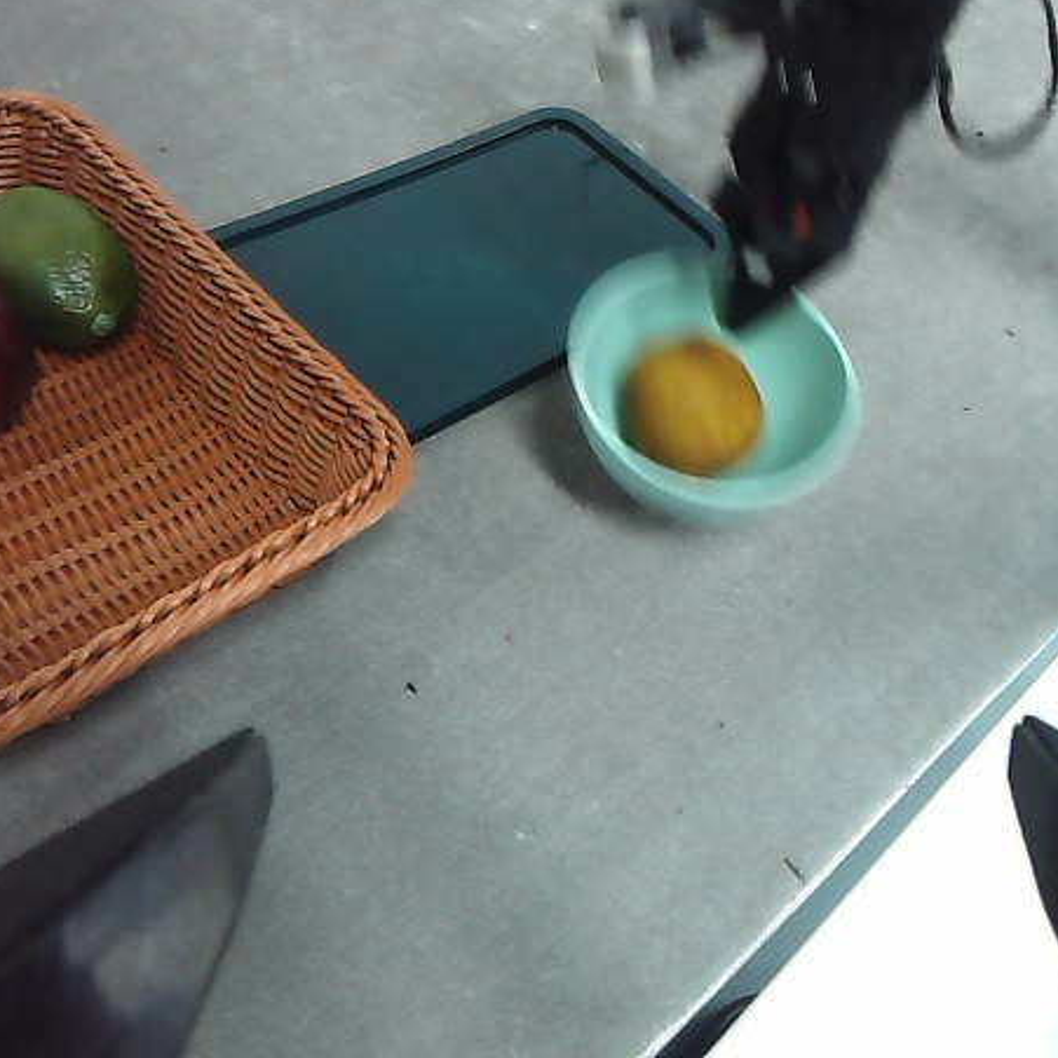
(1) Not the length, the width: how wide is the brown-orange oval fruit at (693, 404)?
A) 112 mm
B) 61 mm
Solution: B) 61 mm
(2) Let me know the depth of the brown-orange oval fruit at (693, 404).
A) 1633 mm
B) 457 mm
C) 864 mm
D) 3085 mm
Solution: B) 457 mm
